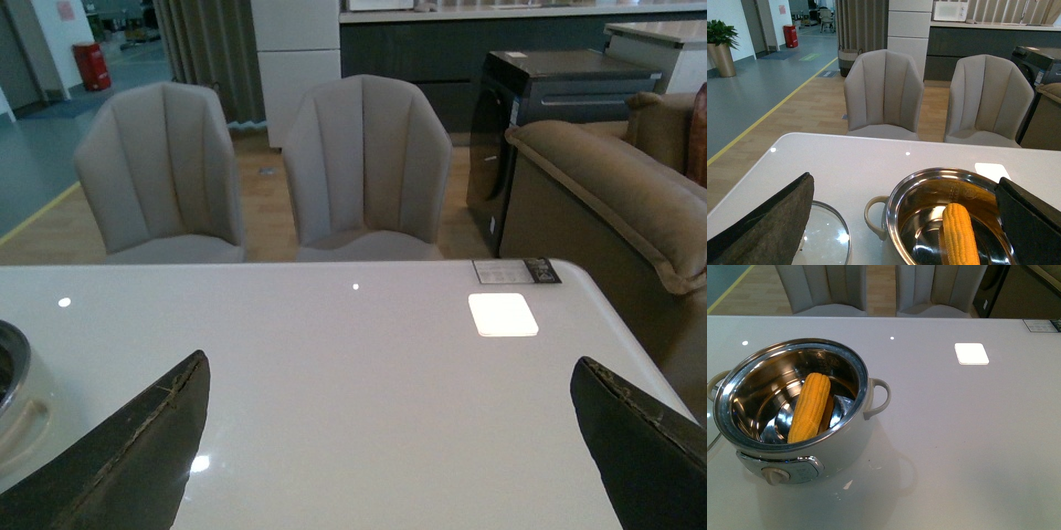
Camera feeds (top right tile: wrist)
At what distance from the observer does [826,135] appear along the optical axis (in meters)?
0.82

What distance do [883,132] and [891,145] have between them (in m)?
0.65

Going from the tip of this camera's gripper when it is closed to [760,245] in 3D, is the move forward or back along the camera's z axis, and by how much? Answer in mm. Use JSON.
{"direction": "back", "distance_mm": 37}

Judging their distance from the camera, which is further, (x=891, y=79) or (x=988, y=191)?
(x=891, y=79)

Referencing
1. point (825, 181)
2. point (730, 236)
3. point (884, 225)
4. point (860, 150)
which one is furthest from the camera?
point (860, 150)

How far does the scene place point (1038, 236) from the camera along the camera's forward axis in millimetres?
76

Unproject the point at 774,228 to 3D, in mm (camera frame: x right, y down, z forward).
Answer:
(-35, 30, 70)

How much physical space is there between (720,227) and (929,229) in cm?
45.0

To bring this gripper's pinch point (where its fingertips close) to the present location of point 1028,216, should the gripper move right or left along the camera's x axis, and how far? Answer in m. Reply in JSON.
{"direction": "right", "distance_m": 0.044}

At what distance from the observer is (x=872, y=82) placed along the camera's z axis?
1.35 m

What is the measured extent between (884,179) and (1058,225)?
0.56 metres

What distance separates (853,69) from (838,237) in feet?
3.32

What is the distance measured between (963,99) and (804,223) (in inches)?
52.91

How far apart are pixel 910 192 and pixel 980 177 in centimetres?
14.3

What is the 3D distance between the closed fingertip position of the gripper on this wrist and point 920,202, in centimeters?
35.6

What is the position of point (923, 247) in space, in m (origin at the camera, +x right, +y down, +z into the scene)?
(0.074, 0.207, 0.404)

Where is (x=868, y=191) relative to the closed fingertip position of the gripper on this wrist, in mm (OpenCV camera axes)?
(-49, 127, 477)

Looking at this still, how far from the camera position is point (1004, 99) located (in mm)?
1268

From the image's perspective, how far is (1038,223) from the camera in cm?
7.5

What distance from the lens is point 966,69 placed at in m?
1.24

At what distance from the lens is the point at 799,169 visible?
65.7 cm

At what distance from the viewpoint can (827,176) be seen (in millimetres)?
629

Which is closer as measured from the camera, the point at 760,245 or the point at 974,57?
the point at 760,245

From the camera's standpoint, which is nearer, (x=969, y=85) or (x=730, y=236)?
(x=730, y=236)

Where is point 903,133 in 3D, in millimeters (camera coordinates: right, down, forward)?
(125, -13, 1408)

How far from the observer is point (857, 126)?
4.765 feet

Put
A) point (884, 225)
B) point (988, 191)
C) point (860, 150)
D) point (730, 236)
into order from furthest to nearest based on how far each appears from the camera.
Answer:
1. point (860, 150)
2. point (988, 191)
3. point (884, 225)
4. point (730, 236)
